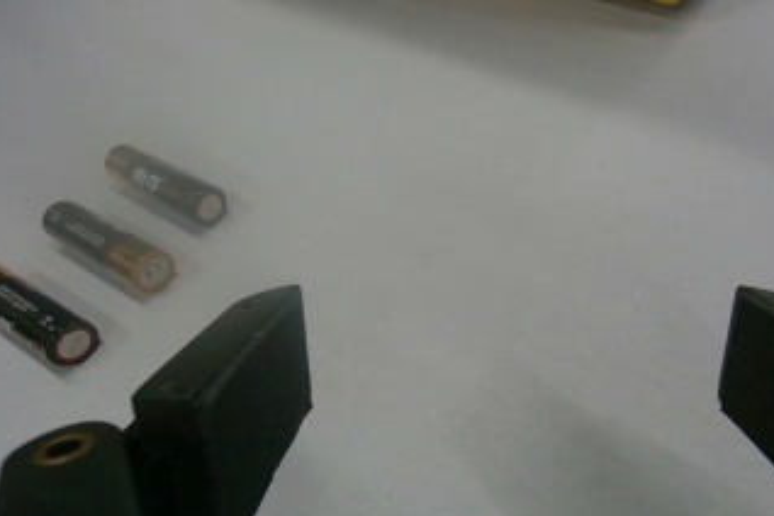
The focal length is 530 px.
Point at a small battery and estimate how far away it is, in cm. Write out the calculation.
Pixel: (62, 334)
Opposite edges: (12, 334), (38, 293)
Size in the image = sqrt((38 - 12)^2 + (334 - 293)^2) = 49 px
True size ≈ 1.3 cm
Depth = focal length * true size / size in the image = 530 * 1.3 / 49 = 14.1 cm
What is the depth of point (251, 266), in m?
0.170
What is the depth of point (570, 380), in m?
0.139
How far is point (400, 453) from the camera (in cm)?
13.2
